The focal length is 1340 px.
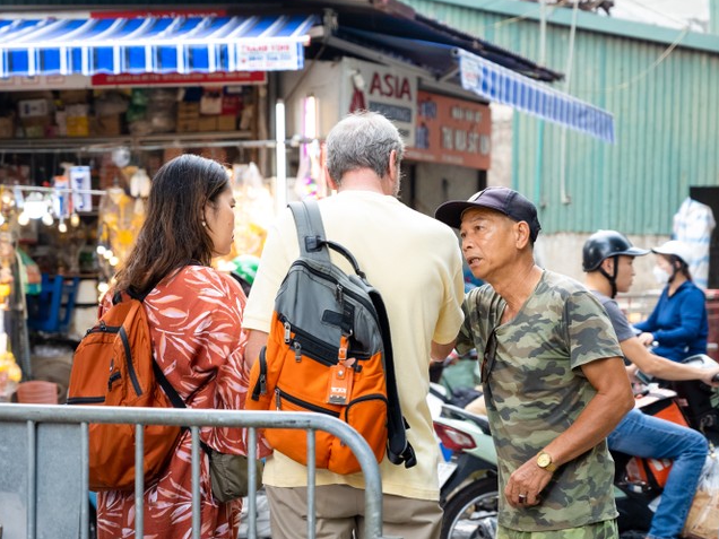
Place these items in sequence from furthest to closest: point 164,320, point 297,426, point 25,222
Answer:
point 25,222 → point 164,320 → point 297,426

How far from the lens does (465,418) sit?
6678mm

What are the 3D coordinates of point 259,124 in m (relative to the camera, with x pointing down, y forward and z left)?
(-1.17, 10.84, 0.81)

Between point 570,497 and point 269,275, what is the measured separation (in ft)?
3.70

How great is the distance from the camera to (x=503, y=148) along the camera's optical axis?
1794cm

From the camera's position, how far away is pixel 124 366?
4.08 metres

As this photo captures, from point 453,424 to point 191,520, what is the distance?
8.34ft

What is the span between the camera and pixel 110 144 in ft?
35.4

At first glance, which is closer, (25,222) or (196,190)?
(196,190)

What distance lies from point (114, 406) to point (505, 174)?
1441 centimetres

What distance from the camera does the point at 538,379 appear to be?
4035 millimetres

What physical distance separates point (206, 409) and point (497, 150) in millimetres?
14521

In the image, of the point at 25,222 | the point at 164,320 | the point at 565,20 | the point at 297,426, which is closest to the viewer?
the point at 297,426

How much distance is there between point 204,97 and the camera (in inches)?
429

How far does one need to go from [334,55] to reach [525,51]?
7.07 metres

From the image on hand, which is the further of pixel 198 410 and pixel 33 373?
pixel 33 373

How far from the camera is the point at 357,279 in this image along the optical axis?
376 centimetres

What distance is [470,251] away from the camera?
415 cm

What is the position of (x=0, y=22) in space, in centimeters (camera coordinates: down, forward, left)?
(-187, 1017, 271)

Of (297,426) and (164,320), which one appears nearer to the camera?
(297,426)

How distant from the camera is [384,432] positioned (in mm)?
3702

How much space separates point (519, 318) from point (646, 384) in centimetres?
286

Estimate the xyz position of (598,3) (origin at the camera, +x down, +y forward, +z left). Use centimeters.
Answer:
(-350, 1758, -315)
